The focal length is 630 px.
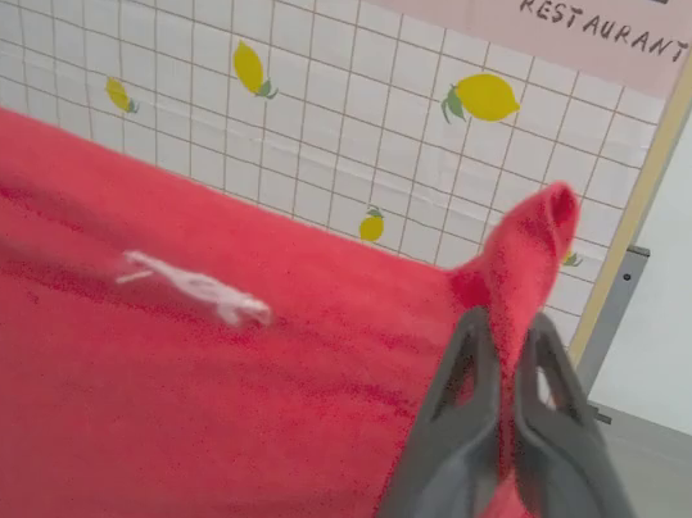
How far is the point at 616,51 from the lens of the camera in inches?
23.94

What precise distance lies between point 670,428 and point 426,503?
1.046 m

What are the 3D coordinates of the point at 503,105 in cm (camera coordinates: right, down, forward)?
(17.4, -16.9, 68.1)

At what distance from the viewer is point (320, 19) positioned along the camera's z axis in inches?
28.84

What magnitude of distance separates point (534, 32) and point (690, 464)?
29.88 inches

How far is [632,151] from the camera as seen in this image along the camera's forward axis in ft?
2.097

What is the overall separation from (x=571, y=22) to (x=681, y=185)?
30.5 cm

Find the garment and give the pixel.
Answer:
(46, 389)

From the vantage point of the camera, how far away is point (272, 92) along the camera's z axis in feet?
2.615

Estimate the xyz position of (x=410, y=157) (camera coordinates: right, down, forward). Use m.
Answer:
(0.078, -0.121, 0.755)

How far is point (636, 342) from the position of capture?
2.965 feet

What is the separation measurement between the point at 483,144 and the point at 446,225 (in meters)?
0.113

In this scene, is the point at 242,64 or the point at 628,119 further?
the point at 242,64

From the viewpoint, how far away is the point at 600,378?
37.58 inches

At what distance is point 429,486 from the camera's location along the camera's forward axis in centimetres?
6.9

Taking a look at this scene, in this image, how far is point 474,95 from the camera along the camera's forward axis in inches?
27.20
